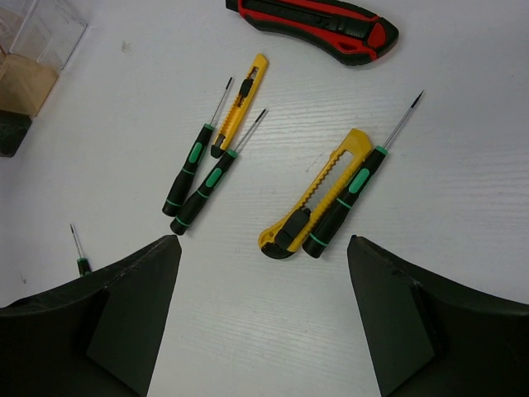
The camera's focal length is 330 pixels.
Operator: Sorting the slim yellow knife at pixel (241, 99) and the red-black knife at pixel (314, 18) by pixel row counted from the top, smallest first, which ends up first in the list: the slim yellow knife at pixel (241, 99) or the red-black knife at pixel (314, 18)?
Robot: The red-black knife
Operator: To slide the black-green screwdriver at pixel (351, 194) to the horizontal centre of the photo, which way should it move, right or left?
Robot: Left
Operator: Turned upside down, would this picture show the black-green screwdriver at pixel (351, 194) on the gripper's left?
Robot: Yes
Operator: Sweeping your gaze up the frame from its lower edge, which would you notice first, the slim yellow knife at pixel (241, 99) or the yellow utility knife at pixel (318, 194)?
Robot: The yellow utility knife
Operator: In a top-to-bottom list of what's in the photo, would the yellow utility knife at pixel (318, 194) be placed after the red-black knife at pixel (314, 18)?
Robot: Yes
